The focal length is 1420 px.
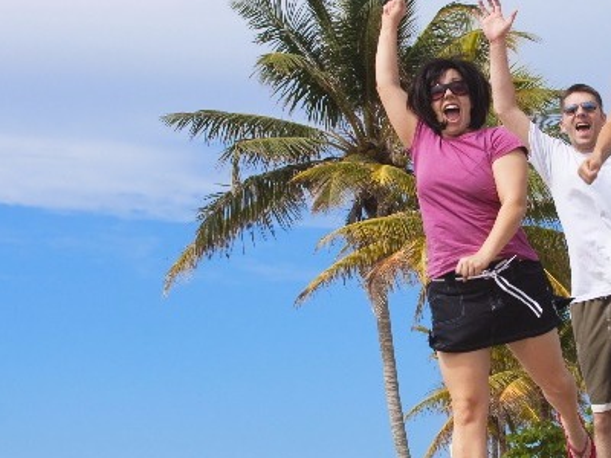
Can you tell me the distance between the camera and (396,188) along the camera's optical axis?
28089mm

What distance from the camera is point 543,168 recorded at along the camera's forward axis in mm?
7093

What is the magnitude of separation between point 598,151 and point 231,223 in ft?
80.5

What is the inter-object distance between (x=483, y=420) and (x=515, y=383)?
22.2 m

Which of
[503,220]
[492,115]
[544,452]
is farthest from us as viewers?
[492,115]

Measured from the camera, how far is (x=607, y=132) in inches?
239

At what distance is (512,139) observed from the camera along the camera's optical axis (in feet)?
22.5

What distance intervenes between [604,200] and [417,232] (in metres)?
18.9

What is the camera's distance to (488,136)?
6.93m

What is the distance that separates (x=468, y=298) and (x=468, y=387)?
435 mm

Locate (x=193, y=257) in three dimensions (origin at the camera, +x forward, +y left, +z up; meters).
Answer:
(30.70, 2.40, -0.61)

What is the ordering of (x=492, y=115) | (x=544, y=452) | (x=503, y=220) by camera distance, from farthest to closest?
1. (x=492, y=115)
2. (x=544, y=452)
3. (x=503, y=220)

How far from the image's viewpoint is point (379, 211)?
29.7 meters

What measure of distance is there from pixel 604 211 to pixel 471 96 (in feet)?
2.91

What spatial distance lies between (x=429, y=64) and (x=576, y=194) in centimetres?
100

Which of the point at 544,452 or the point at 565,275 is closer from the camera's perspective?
the point at 544,452

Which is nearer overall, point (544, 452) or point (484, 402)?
point (484, 402)

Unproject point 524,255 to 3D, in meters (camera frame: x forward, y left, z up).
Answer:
(6.74, -1.05, -0.13)

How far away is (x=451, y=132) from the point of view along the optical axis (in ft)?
22.9

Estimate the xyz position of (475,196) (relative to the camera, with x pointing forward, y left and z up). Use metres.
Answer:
(6.80, -0.82, 0.16)

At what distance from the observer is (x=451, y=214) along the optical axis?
6804 millimetres

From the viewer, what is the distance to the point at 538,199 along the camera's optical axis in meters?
27.2

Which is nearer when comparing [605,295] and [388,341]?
[605,295]
